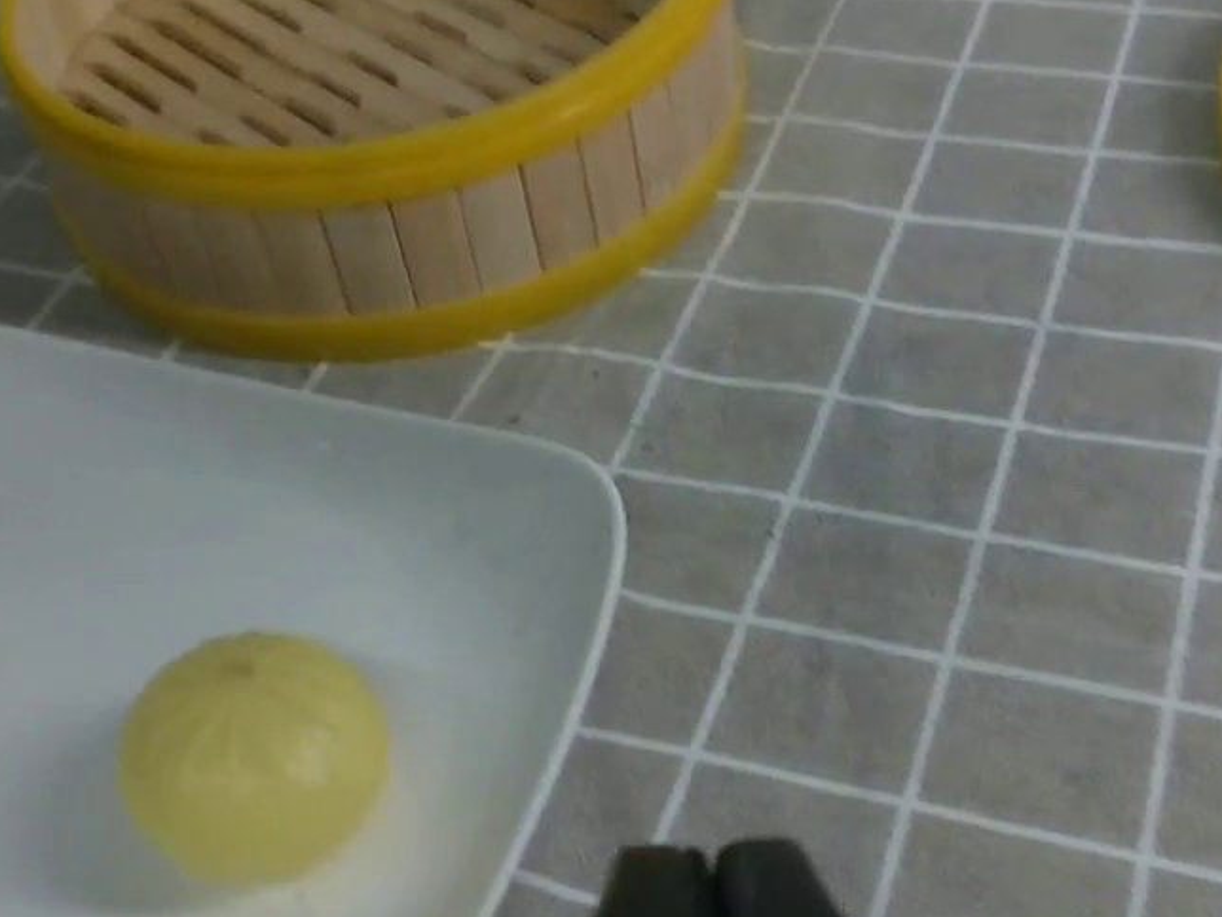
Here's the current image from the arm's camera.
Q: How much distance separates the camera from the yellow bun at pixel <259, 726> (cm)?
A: Looks like 34.7 cm.
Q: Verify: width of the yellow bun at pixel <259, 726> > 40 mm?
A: yes
